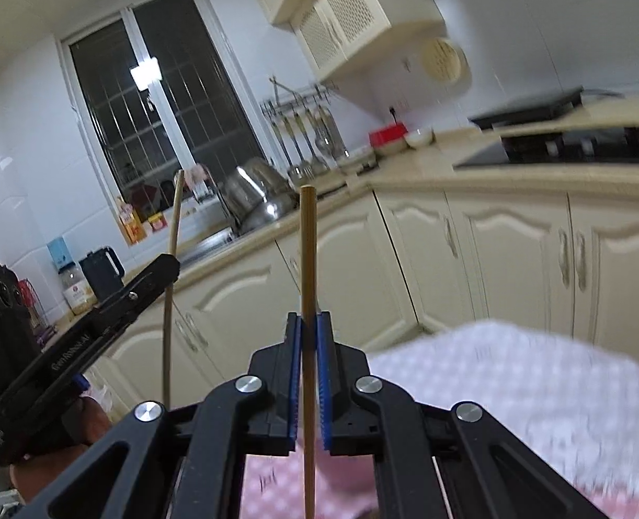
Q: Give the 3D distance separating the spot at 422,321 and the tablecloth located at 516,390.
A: 1.204 meters.
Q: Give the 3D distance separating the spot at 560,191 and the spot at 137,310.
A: 0.720 meters.
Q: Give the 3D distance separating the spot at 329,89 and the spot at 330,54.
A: 0.286 meters.
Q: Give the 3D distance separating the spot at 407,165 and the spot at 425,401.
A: 1.068 meters.
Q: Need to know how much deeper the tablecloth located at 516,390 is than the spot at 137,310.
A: 0.113 meters.
